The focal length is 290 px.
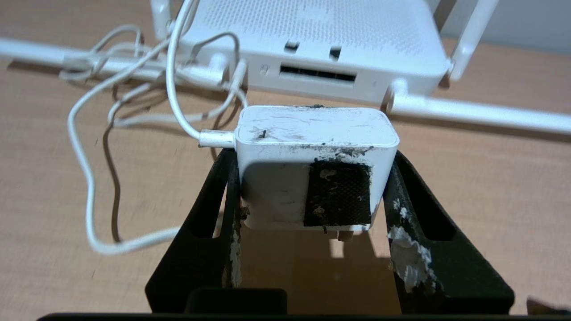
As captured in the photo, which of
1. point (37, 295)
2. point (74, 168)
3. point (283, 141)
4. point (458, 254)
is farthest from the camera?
point (74, 168)

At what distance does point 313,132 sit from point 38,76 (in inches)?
9.88

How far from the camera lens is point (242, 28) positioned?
0.21 m

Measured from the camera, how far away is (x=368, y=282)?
0.16m

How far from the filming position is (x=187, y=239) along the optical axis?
0.08 metres

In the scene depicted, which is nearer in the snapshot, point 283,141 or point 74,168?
point 283,141

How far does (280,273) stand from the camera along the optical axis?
0.16m

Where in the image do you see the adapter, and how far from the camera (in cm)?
[312,134], 10.2 cm

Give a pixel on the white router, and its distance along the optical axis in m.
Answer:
(321,40), 0.206 m

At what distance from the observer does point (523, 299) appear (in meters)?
0.16

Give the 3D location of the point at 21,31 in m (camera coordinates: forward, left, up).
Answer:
(0.265, 0.244, 0.123)

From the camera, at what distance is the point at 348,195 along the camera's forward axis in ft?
0.36

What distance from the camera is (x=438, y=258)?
7.6 cm

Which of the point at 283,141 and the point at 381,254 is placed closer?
the point at 283,141

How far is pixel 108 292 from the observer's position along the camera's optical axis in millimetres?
147

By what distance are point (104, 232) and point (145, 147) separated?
5.9 cm

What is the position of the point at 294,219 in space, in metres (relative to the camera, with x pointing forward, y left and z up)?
(0.118, -0.004, -0.022)

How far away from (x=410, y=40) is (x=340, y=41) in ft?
0.18

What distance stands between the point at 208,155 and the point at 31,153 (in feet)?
0.39
